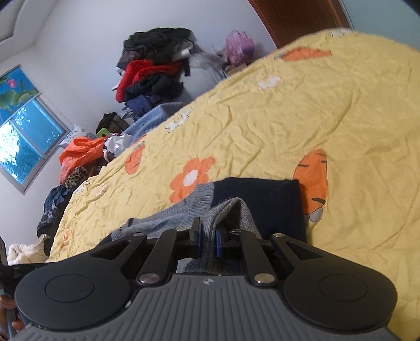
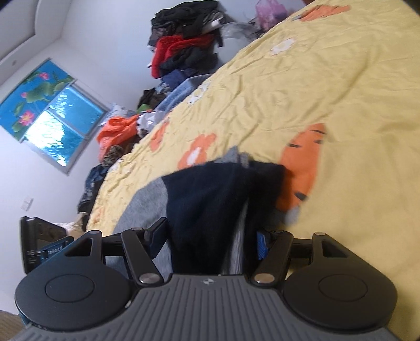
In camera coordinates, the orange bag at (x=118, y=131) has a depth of 107.7 cm.
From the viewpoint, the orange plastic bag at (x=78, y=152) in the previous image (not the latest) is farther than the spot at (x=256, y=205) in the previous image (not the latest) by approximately 76.0 cm.
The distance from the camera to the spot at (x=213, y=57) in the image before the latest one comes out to 165.0 cm.
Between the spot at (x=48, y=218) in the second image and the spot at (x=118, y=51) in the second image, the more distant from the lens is the spot at (x=118, y=51) in the second image.
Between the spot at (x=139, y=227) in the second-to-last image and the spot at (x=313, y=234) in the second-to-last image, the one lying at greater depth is the spot at (x=139, y=227) in the second-to-last image.
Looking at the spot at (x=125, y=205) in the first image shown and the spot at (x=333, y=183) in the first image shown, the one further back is the spot at (x=125, y=205) in the first image shown.
